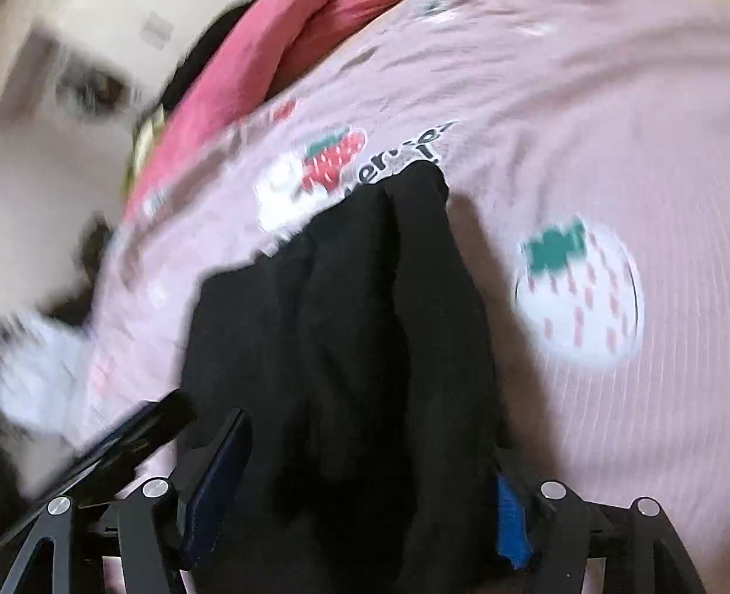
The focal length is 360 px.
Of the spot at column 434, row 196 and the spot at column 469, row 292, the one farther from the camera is the spot at column 434, row 196.
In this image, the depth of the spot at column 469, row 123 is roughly 235 mm.
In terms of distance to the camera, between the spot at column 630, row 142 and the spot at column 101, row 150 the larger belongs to the spot at column 101, row 150.
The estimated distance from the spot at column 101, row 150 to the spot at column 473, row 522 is 3758 mm.
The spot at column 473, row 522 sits 95 mm from the camera.
